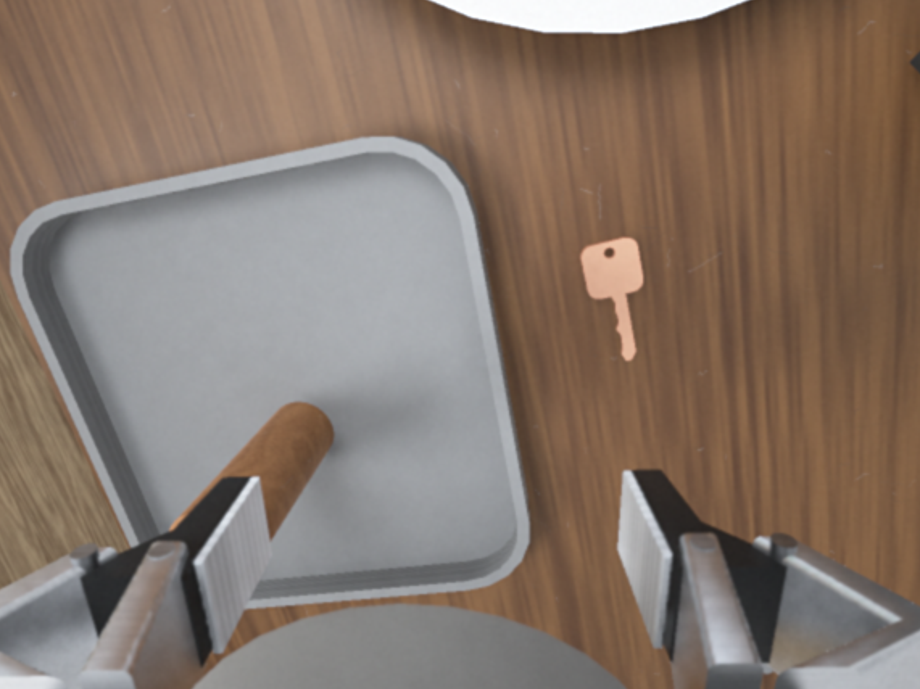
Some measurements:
Q1. 20 cm forward along the gripper axis — would that still leave it short of the tray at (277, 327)?
A1. no

Q2. The point at (355, 118) is on the left or the right of the end effector?
A2. left

Q3. you're the gripper. is the key less than 5 cm from your fingertips?
A3. no

Q4. Gripper vs the tray in the camera picture: move up or move down to point straight at it?
A4. up

Q5. Figure out the three-component gripper-frame offset to the point at (179, 253). Measure in centimeters.
A5. left by 10.4 cm, up by 4.9 cm, forward by 9.3 cm

Q6. How far ahead along the tool axis is the cylinder from the TCP? Measure in centimeters.
A6. roughly 5.1 cm

